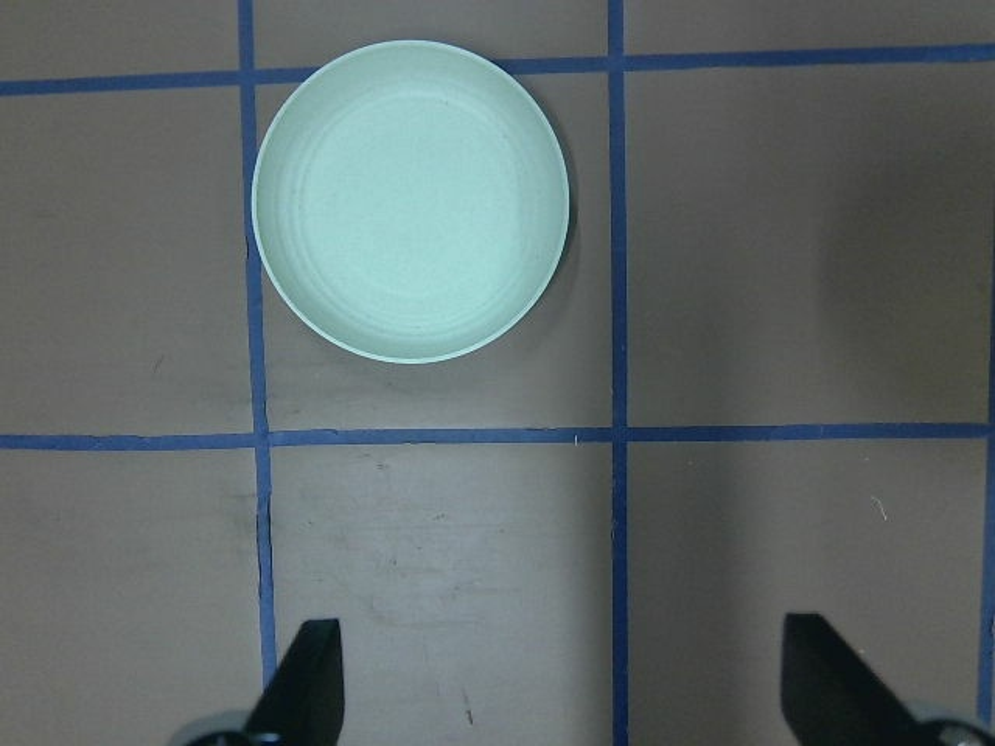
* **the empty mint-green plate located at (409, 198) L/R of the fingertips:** left
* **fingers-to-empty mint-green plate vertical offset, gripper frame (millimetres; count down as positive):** -140
